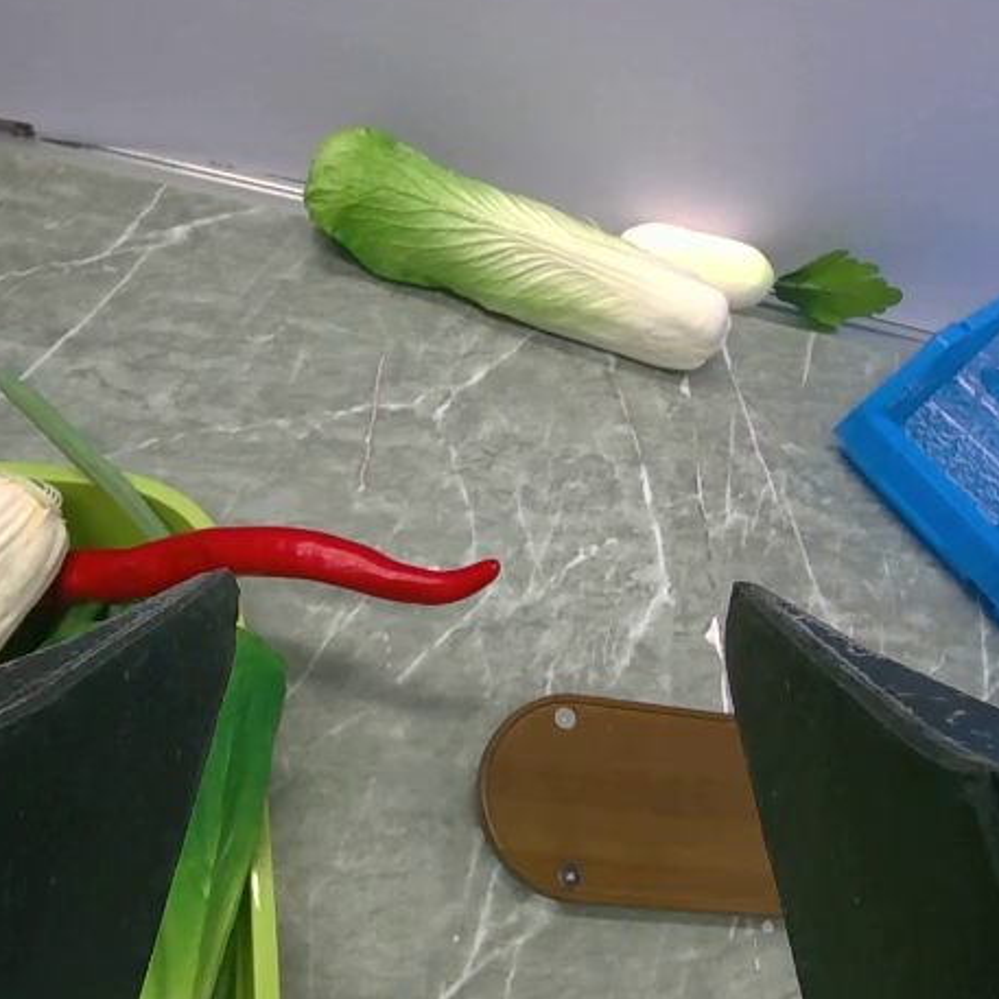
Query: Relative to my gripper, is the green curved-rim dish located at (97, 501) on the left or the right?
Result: left
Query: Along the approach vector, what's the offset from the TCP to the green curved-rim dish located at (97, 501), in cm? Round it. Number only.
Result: 16
